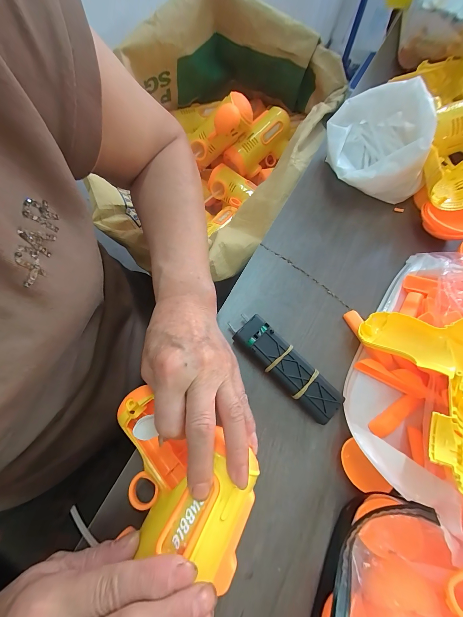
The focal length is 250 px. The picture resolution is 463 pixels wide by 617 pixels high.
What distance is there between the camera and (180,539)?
0.154 meters

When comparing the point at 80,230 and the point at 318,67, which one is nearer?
the point at 80,230

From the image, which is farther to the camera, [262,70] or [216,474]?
[262,70]

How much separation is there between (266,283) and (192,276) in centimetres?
9.1

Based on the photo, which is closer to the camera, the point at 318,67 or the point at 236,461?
the point at 236,461

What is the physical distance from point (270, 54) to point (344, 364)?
55.0 cm

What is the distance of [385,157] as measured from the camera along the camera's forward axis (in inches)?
11.11

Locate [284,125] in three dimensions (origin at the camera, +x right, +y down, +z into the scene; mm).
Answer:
(101, -350, 481)

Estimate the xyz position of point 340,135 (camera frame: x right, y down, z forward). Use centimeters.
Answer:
(12.9, -20.4, 29.7)

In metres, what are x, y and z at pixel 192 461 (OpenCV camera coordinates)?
(-0.024, 0.093, 0.153)

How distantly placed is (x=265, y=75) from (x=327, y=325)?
52.6 centimetres

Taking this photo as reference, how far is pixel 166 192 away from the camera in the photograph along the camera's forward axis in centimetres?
23.8

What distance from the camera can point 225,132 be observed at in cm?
44.1

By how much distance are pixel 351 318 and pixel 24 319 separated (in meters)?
0.272

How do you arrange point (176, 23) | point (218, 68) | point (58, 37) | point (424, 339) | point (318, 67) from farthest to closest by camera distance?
point (218, 68)
point (318, 67)
point (176, 23)
point (424, 339)
point (58, 37)

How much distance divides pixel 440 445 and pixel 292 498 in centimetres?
11.9

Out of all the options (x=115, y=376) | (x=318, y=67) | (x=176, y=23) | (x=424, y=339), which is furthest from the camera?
(x=318, y=67)

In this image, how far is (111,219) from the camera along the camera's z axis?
356 millimetres

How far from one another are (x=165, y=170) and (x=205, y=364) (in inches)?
7.52

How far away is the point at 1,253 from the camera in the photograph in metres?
0.137

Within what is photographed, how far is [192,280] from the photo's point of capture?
222mm

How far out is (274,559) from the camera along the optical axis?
0.643 ft

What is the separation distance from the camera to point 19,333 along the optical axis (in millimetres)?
155
